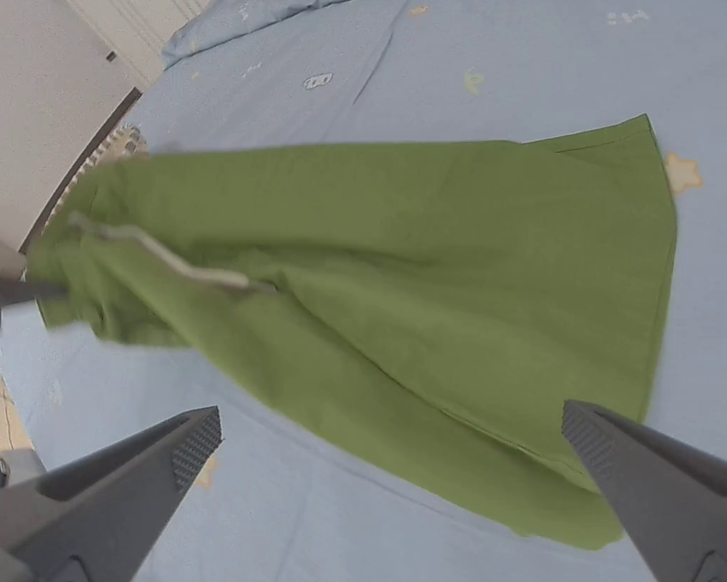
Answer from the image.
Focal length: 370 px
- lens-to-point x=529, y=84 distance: 0.30 metres
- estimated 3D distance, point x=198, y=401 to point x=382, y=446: 0.19 metres
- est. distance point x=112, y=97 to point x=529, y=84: 4.03 metres
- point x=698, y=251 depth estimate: 0.18 metres
